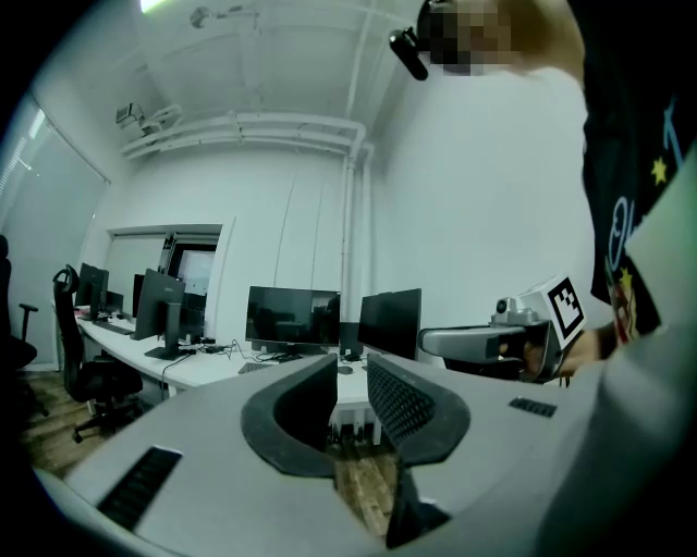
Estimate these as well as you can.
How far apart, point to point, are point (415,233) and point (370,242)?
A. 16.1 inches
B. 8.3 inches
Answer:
A
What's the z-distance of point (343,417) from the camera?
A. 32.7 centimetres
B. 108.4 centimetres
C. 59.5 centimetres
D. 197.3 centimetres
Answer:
B
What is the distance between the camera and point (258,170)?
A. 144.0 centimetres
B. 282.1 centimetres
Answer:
A
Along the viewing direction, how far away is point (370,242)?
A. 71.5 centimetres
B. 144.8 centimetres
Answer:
B
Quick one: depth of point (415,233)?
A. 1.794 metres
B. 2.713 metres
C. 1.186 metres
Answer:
C
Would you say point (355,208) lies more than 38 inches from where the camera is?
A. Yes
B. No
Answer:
A
